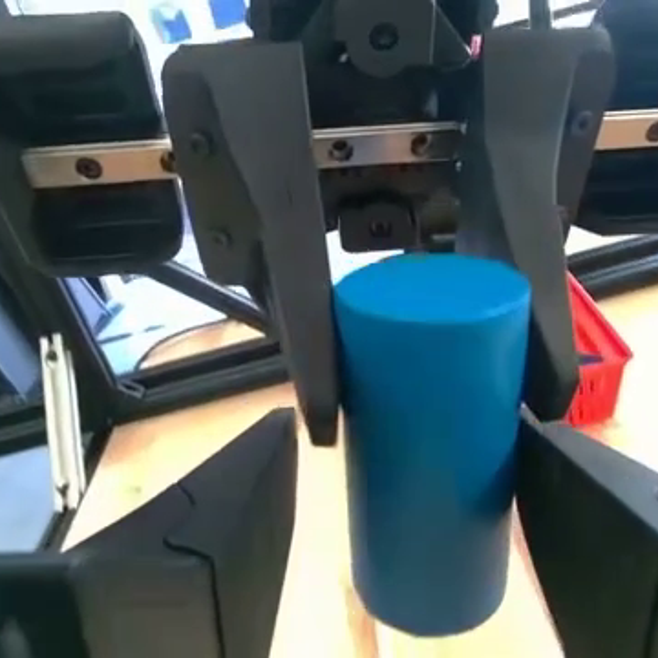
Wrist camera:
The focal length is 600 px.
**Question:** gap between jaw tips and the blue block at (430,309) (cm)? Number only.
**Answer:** 3.2

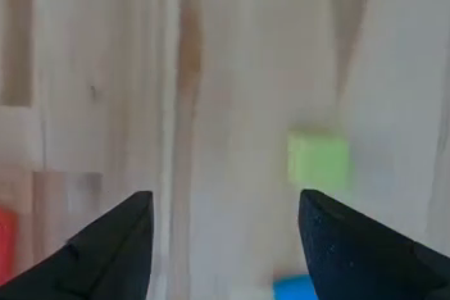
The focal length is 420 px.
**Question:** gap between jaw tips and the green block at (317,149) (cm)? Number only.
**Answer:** 17.8

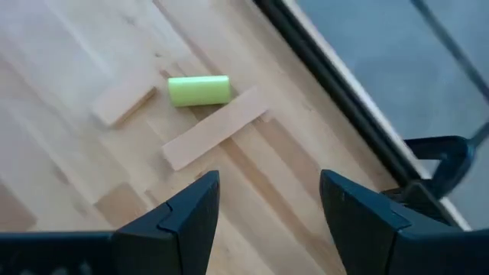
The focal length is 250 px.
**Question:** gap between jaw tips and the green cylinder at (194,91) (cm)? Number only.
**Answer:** 16.7

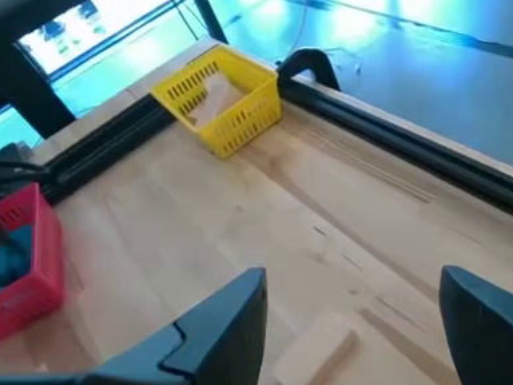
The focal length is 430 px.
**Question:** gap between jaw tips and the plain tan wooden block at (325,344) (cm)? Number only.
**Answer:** 20.8

